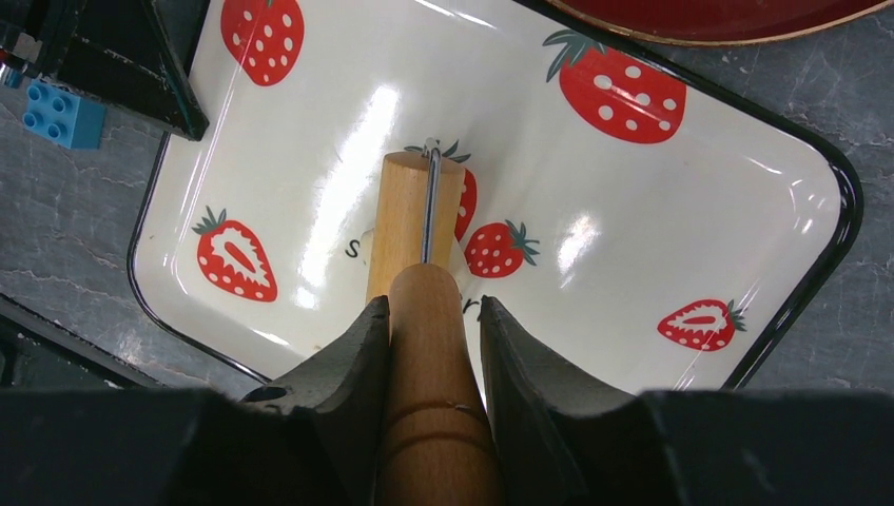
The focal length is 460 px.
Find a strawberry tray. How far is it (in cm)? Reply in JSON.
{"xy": [662, 210], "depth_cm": 24.5}
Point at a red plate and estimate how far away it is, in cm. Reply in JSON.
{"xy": [691, 21], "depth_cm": 21.9}
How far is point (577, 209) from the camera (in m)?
0.251
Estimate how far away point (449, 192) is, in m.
0.217
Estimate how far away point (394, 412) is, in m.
0.105
